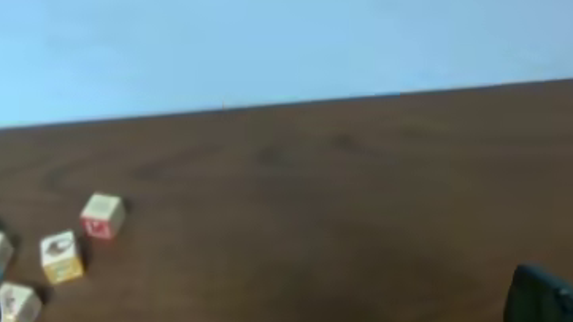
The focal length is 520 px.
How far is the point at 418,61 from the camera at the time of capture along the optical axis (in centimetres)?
62.8

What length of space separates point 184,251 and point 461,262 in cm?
25.0

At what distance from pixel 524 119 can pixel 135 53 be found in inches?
17.99

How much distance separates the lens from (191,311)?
442mm

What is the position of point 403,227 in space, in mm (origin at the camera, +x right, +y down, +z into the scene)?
(110, 63, 507)

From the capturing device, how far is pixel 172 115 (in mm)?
634

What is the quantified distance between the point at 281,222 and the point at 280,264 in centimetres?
4.7

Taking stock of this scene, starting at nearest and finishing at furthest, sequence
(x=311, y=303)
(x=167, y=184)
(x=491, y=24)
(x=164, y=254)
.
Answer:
(x=311, y=303) → (x=164, y=254) → (x=167, y=184) → (x=491, y=24)

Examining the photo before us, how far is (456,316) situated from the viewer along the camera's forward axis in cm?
44.2

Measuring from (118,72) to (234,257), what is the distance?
0.267 metres

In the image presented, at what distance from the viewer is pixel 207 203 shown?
52.9 cm

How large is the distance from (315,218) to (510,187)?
20.2cm

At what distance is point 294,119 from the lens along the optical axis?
623 mm

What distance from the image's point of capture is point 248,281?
463 mm

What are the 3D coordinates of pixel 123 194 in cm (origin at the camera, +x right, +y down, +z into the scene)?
(-17.4, 3.5, 53.8)

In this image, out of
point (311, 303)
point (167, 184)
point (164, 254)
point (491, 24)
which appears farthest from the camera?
point (491, 24)

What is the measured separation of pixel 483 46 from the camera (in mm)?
626

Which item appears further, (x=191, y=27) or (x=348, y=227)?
(x=191, y=27)

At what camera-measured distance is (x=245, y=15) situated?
55.7cm

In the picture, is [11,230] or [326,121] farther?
[326,121]

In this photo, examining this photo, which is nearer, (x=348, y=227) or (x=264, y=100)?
(x=348, y=227)

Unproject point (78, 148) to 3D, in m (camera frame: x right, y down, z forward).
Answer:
(-0.247, -0.015, 0.591)

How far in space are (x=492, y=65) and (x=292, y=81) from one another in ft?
0.810
